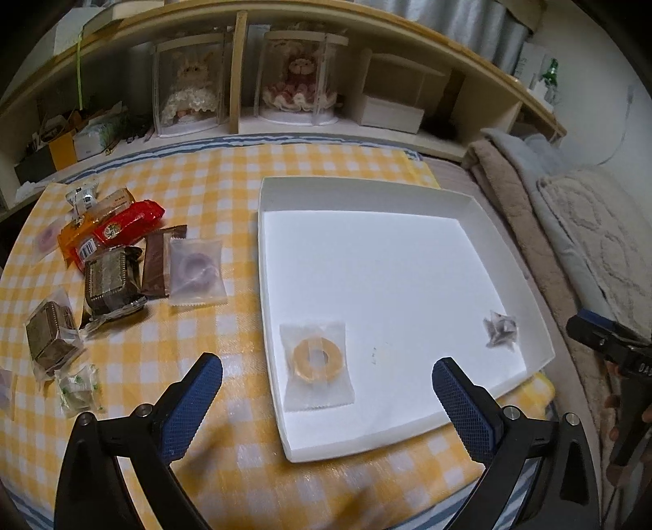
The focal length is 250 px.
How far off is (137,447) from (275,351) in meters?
0.163

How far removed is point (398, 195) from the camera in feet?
0.989

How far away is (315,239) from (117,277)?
20.6 centimetres

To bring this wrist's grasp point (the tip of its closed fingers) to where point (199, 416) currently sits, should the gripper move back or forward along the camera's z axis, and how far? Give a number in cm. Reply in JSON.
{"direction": "back", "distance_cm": 5.1}

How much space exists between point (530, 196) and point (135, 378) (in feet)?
2.079

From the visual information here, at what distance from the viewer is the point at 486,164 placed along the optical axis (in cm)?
42.9

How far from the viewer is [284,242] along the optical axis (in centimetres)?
26.8

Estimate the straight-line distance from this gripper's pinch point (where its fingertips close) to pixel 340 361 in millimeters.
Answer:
92

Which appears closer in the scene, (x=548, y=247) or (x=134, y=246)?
(x=134, y=246)

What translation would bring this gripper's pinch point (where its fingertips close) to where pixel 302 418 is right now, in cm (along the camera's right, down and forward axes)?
(-1.9, 7.3, 5.2)

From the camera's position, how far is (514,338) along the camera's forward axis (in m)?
0.250

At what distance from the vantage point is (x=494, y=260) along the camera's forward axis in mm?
285

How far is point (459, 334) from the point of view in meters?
0.252

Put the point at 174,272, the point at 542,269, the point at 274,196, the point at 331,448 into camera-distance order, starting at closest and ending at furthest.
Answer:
the point at 331,448, the point at 174,272, the point at 274,196, the point at 542,269

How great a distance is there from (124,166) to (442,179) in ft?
1.897

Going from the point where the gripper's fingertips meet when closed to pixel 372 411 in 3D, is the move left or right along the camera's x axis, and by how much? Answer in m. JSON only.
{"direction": "right", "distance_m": 0.038}

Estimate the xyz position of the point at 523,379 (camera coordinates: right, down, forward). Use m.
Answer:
(0.224, 0.114, 0.216)

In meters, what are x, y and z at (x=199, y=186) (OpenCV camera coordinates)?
(-0.161, -0.118, 0.284)

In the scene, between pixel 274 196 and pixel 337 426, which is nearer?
pixel 337 426

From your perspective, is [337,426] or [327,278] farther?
[327,278]

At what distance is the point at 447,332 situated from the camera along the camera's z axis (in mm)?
251

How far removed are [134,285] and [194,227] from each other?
9.6 cm

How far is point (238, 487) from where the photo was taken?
5.50 inches

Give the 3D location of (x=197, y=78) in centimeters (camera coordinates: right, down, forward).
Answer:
(-22.0, -34.3, 29.8)

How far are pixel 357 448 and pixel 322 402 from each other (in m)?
0.048

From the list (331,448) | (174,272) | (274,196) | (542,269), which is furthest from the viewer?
(542,269)

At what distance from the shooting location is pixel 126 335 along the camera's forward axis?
18.0 centimetres
